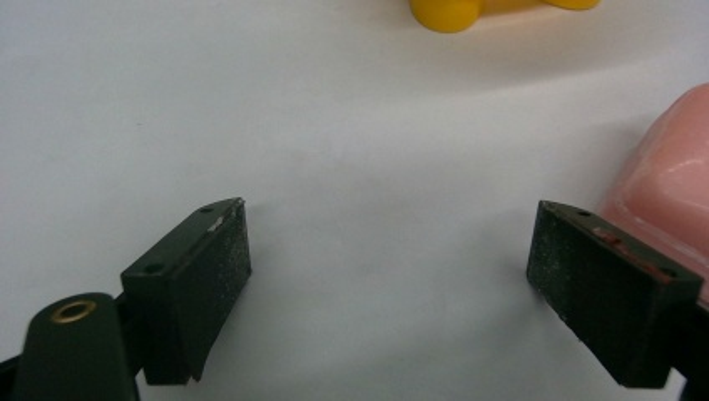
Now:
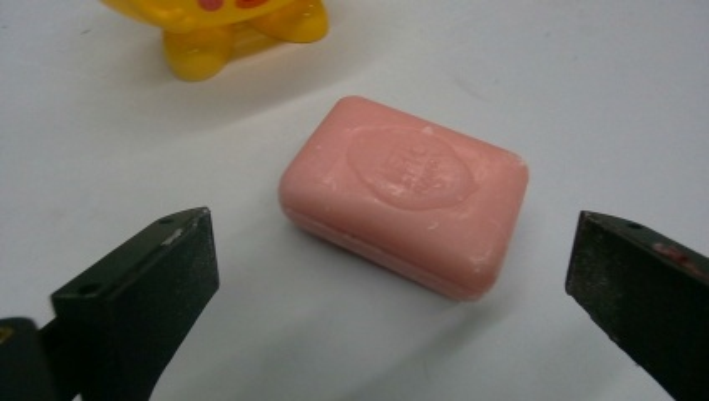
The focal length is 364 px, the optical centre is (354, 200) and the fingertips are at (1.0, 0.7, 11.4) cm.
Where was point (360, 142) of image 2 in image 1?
out of view
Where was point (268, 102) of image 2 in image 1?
[535, 73]
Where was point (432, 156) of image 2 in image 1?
out of view
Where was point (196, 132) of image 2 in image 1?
[451, 93]
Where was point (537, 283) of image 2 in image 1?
out of view
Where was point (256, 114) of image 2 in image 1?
[522, 85]
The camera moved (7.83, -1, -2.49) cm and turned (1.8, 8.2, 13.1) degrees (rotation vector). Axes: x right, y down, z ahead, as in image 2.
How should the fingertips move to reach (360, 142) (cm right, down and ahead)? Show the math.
Match in image 1: out of view, so can't triangulate
Depth ≈ 12.5 cm
Right of the camera = (x − centre x) × depth / focal length = (360 − 354) × 12.5 / 364 = 0.2 cm
Down from the camera = (y − centre y) × depth / focal length = (142 − 200) × 12.5 / 364 = -2.0 cm
Offset = (right, down, depth) − fingertips = (0.2, -2.0, 12.5) − (1.0, 0.7, 11.4) = (-0.8, -2.7, 1.1) cm
Between the fingers? no
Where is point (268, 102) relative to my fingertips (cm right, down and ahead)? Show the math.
Match in image 1: (535, 73)
Lens distortion: small
With the camera's turn undone = (535, 73) rotated by (-1.8, -8.2, -13.1) degrees = (443, 62)
Disparity in x = 443 − 268 = 175 px
Pixels from centre = 443 − 354 = 89 px
Depth = (focal length × move right − pixels from centre × move ahead) / disparity = (364 × 7.83 − 89 × (-2.49)) / 175 = (2850.12 − (-221.61)) / 175 = 3071.73 / 175 = 17.6 cm
Right of the camera = (x − centre x) × depth / focal length = (268 − 354) × 17.6 / 364 = -4.2 cm
Down from the camera = (y − centre y) × depth / focal length = (102 − 200) × 17.6 / 364 = -4.7 cm
Offset = (right, down, depth) − fingertips = (-4.2, -4.7, 17.6) − (1.0, 0.7, 11.4) = (-5.2, -5.4, 6.2) cm
Between the fingers? no
